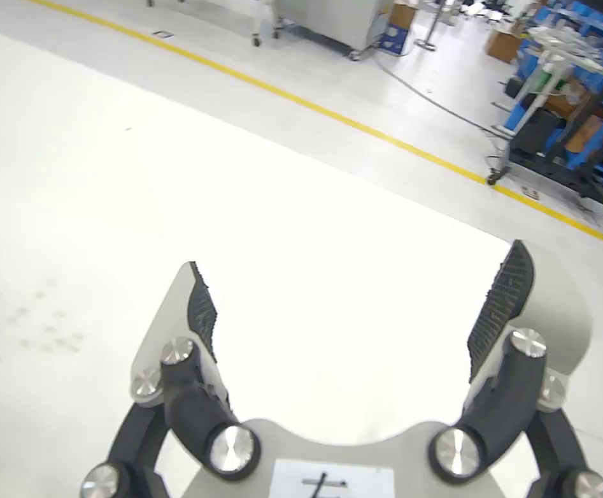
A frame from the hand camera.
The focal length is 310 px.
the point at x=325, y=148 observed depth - 180 centimeters
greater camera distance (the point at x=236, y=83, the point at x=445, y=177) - the point at x=236, y=83
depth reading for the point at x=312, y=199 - 40 centimeters
